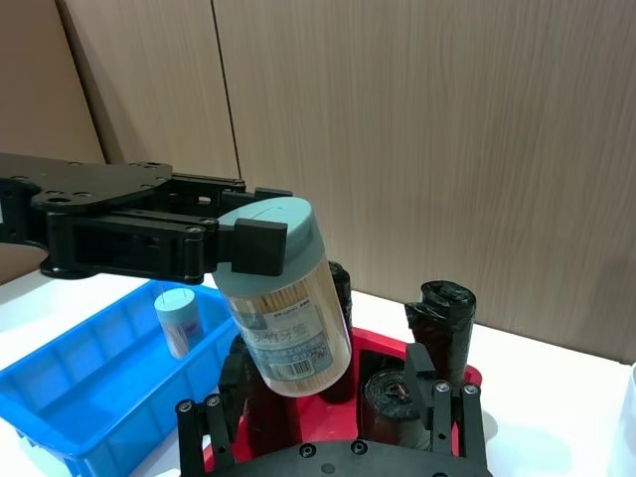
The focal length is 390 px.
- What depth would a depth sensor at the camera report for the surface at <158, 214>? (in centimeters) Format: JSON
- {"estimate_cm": 13.4}
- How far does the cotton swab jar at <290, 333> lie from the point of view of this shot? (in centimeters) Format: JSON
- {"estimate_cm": 16.4}
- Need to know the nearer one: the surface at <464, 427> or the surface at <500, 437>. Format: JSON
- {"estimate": "surface at <464, 427>"}
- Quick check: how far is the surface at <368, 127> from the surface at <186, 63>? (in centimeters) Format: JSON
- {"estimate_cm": 33.7}
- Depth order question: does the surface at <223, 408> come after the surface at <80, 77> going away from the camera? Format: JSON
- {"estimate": false}
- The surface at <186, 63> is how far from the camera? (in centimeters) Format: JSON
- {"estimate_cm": 63.6}
